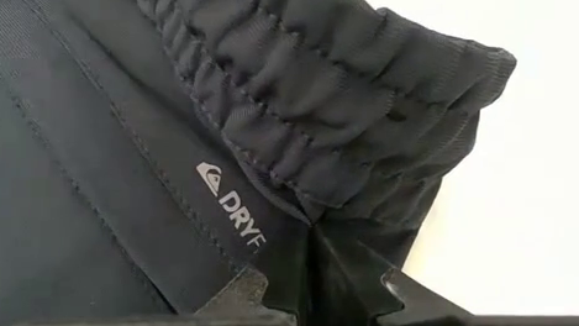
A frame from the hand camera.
Operator: Work out how far point <56, 195> is from the camera's viewpoint.
Robot: It's about 12 cm away.
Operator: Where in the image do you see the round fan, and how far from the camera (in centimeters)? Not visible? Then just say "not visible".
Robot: not visible
Operator: Point to a printed logo. Not visible? Then just say "not visible".
Robot: <232, 205>
Operator: What's the distance from my viewpoint to point <29, 305>?
Robot: Estimated at 11 cm.
